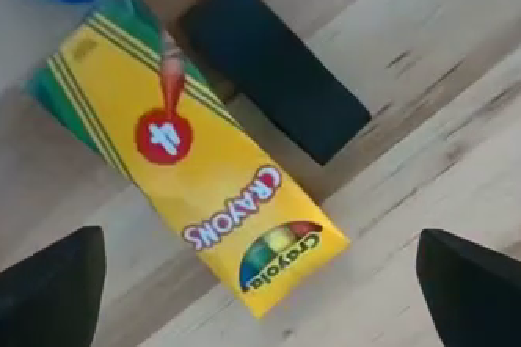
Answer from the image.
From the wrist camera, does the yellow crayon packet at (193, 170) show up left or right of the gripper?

left

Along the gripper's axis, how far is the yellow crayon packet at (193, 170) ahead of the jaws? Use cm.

3.1

